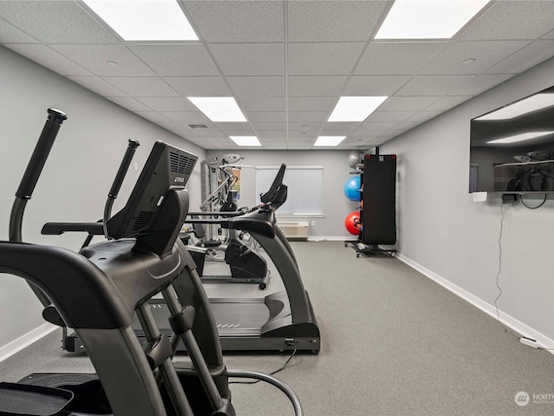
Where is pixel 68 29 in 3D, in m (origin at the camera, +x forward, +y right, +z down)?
(1.78, -1.43, -1.22)

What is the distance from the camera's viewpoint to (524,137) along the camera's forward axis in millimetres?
2286

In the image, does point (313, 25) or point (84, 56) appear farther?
point (84, 56)

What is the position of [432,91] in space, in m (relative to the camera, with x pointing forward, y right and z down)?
(2.86, 1.70, -1.28)

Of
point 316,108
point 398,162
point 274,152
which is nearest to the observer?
point 316,108

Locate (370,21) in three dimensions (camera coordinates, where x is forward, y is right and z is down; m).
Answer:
(1.71, 0.61, -1.21)

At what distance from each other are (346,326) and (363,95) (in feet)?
8.17

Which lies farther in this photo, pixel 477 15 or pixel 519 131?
pixel 519 131

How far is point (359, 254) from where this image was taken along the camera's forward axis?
5260 mm

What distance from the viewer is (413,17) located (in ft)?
5.56

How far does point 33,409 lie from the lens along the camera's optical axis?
0.92 meters

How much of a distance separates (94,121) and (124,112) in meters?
0.65

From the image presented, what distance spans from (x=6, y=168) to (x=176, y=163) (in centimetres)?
209

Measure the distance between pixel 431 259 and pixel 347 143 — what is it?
308 cm

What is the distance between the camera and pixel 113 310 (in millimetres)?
615

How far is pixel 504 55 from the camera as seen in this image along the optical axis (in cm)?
213

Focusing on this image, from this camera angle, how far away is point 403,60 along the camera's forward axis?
221cm

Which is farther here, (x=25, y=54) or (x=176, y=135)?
(x=176, y=135)

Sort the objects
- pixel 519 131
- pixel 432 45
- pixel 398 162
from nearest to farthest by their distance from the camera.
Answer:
pixel 432 45 → pixel 519 131 → pixel 398 162

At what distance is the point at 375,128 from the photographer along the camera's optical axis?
4525 millimetres

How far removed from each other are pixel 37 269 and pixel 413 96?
354 cm

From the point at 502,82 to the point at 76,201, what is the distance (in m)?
4.51

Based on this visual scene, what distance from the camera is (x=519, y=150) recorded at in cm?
234
